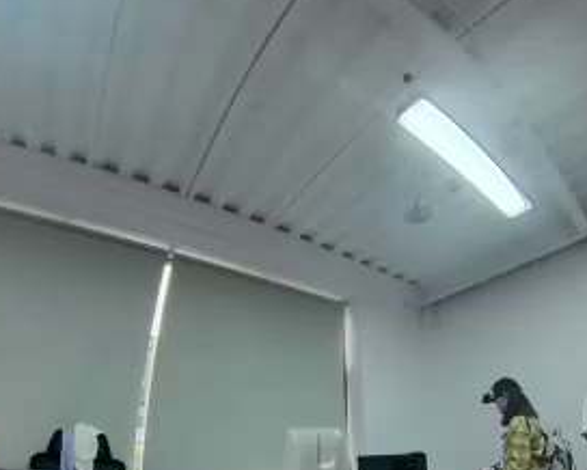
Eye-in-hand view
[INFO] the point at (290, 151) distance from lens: 2.59 m
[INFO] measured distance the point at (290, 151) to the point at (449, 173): 1.29 m
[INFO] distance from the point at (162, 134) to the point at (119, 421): 2.20 m
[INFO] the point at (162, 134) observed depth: 2.48 m
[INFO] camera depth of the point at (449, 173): 2.59 m
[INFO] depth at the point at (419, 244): 3.41 m
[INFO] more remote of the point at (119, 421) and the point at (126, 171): the point at (126, 171)
